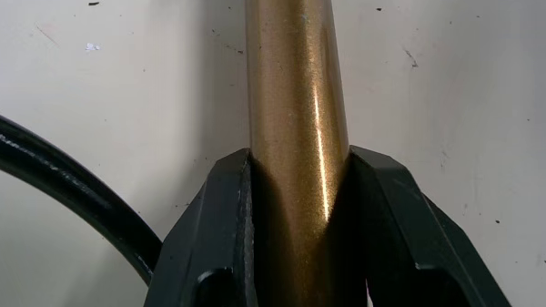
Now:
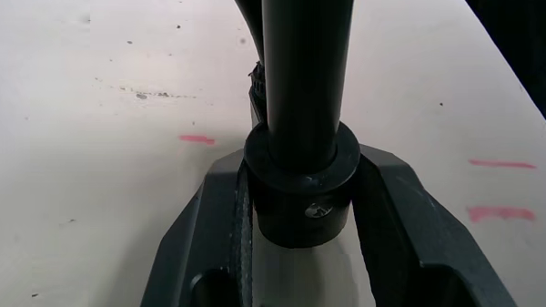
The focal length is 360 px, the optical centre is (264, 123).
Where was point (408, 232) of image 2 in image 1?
on the gripper
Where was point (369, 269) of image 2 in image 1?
on the gripper
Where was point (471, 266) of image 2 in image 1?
on the gripper
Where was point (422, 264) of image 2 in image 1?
on the gripper
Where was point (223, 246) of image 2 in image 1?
on the gripper
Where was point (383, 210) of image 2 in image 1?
on the gripper
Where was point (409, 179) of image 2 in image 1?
on the gripper
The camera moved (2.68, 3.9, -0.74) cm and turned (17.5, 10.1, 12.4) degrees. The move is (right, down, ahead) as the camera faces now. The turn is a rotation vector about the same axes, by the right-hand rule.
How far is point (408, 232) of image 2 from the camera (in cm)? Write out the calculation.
In image 1: it moves with the camera, so can't triangulate
Depth: about 6.2 cm
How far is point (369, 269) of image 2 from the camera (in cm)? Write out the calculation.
In image 1: it moves with the camera, so can't triangulate
Depth: about 7.7 cm
